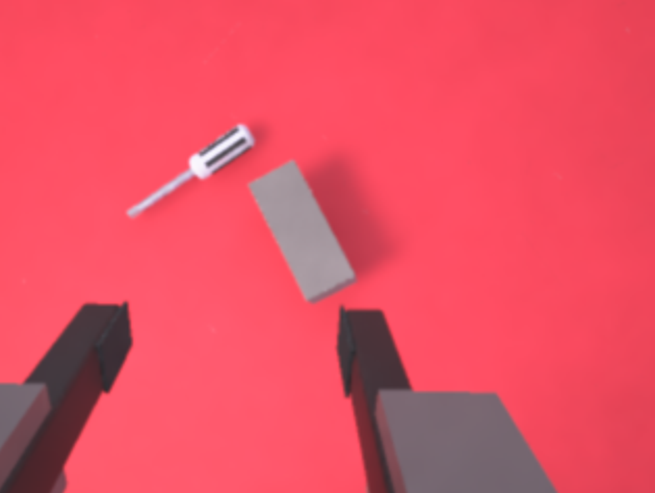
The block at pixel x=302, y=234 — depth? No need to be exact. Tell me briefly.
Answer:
Roughly 0.33 m from the viewpoint.
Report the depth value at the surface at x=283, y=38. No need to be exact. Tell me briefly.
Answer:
Approximately 0.40 m.
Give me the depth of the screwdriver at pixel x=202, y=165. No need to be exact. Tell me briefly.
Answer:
Approximately 0.37 m.
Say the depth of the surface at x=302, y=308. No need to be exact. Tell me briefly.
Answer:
Maybe 0.36 m.
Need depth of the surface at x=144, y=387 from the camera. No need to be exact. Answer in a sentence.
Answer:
I'd say 0.36 m.
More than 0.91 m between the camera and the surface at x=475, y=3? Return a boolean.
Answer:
False
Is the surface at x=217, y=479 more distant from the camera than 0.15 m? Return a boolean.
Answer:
True
